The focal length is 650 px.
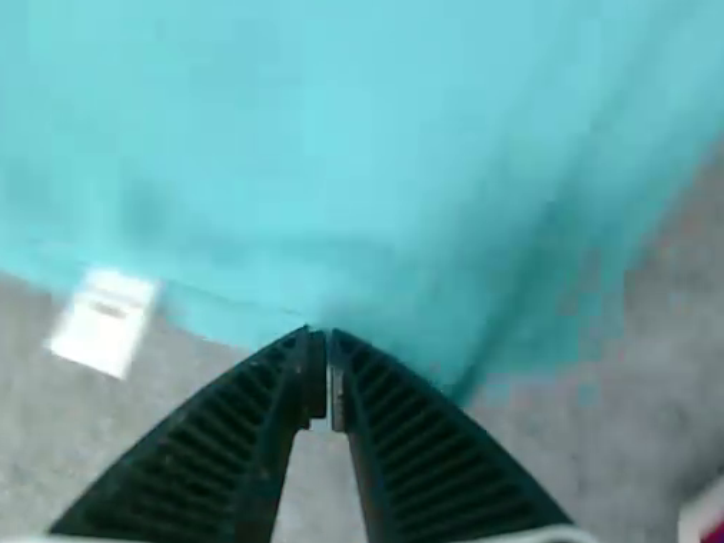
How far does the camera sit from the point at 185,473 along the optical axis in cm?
9.3

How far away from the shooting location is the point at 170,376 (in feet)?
0.612

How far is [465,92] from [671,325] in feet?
0.253

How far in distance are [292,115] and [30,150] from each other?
0.203 feet

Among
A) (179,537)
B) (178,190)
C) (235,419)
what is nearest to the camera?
(179,537)

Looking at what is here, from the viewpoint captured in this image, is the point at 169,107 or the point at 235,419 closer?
the point at 235,419

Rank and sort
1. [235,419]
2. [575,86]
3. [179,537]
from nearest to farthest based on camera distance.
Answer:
[179,537], [235,419], [575,86]

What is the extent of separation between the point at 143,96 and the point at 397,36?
5.5 centimetres

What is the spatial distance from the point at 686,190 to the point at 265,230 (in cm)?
9.2

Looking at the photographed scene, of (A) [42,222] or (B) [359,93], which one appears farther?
(A) [42,222]

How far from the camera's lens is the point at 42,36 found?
13.1cm

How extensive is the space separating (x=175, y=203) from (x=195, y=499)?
0.265ft

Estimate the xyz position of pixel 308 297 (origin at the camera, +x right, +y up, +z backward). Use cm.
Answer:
(-1.3, -0.6, -15.8)

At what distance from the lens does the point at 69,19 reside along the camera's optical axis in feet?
0.421

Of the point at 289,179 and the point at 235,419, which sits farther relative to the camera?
the point at 289,179

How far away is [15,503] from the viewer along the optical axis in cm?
23.6

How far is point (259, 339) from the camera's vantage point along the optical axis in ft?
0.569

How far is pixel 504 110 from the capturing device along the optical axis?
129 mm

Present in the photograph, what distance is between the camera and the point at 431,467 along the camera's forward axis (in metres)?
0.096

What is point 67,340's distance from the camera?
182 mm

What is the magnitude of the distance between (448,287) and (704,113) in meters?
0.063

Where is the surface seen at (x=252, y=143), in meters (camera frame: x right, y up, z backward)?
(-0.024, 0.028, -0.140)

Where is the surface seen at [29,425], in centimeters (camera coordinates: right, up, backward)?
(-10.5, -4.9, -20.7)
